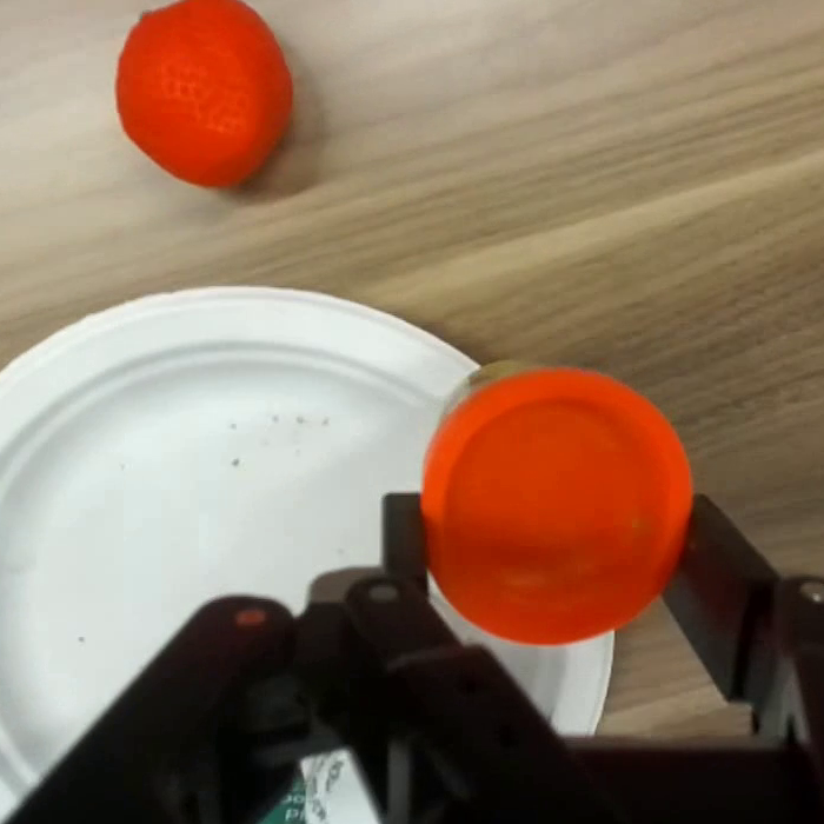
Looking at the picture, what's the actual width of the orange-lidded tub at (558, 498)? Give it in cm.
around 4.9 cm
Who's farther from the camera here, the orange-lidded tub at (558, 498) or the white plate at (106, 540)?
the white plate
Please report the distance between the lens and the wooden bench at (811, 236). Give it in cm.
around 25.3 cm
